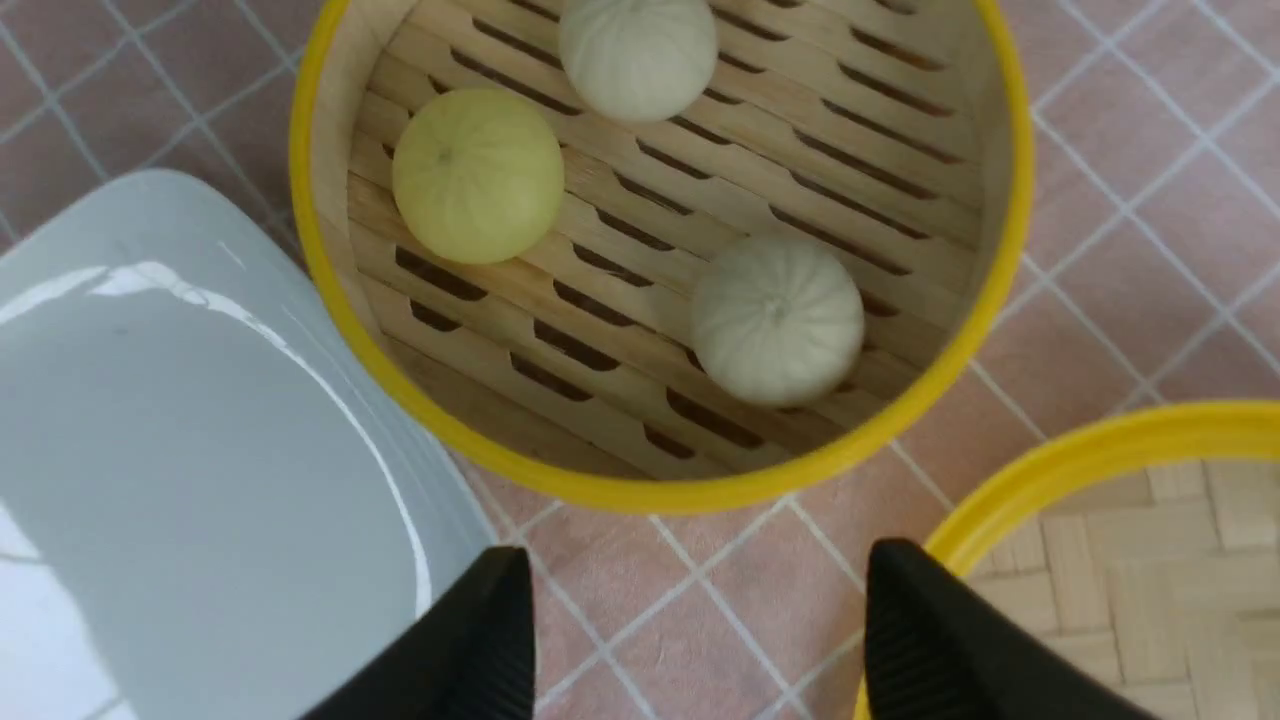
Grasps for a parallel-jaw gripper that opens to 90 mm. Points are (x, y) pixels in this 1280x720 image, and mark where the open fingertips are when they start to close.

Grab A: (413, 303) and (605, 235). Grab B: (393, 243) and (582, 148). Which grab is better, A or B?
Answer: B

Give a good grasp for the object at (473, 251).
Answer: [[382, 245], [592, 145]]

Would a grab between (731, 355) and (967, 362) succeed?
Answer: No

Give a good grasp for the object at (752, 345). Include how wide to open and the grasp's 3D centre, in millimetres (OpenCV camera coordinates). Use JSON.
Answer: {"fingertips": [[716, 423], [822, 241]], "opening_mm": 70, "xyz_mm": [36, -15, 292]}

